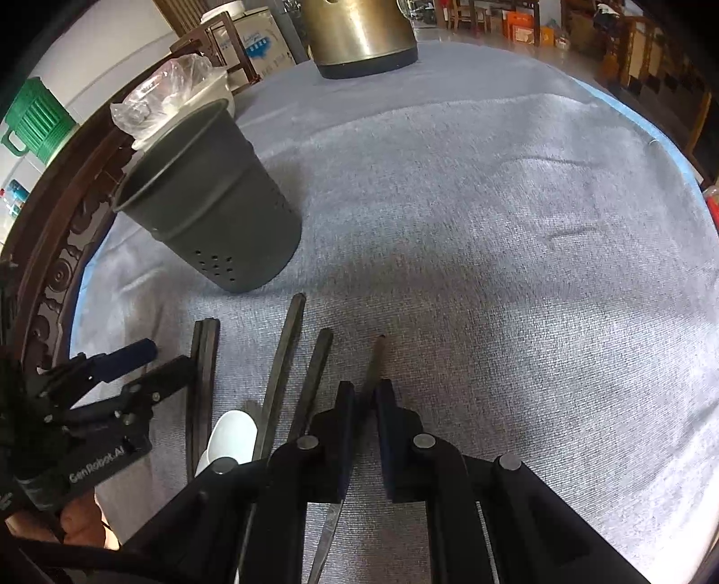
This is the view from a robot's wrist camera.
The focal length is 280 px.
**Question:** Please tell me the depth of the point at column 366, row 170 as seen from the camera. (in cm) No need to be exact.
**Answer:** 19 centimetres

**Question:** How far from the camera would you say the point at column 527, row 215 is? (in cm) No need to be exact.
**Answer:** 14 centimetres

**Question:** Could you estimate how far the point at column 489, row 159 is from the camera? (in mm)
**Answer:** 166 millimetres

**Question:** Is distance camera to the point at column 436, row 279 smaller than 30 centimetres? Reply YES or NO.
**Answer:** YES

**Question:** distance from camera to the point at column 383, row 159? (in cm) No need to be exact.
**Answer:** 19 centimetres

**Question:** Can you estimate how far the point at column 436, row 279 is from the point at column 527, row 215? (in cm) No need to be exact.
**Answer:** 8 centimetres

